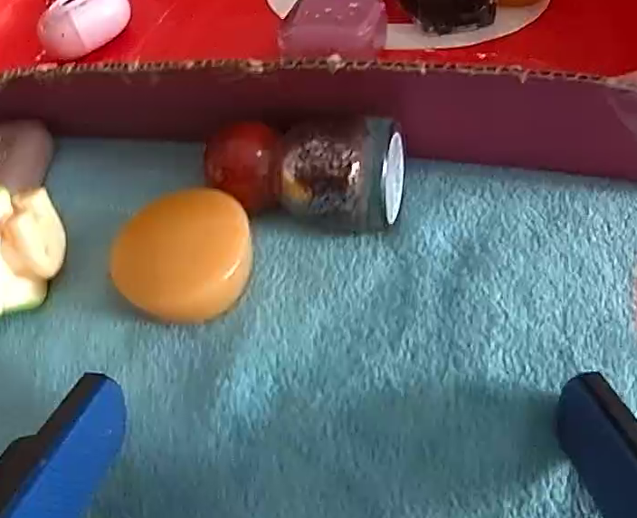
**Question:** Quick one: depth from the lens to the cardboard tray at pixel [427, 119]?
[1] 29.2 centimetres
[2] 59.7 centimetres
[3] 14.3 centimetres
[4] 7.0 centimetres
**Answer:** [3]

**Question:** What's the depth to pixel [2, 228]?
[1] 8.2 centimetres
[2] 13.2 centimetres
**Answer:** [2]

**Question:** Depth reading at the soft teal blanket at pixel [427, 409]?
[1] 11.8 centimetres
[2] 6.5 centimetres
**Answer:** [1]

